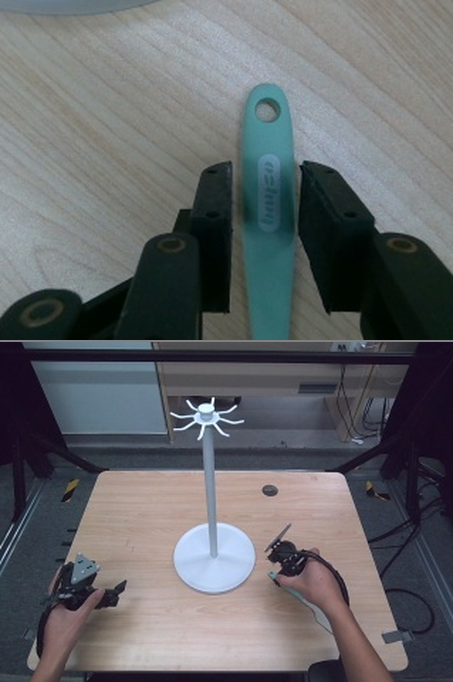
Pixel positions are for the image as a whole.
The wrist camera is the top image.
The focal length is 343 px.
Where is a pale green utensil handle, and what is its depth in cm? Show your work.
Position in the image: (268, 239)
Edges: (242, 220), (298, 220)
Size in the image = 298 − 242 = 56 px
Physical size ≈ 1.6 cm
Distance from the camera = focal length × physical size ÷ size in the image = 343 × 1.6 ÷ 56 = 9.8 cm
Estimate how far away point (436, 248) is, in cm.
11.9
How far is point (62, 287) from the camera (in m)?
0.118
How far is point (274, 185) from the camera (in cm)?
9.3
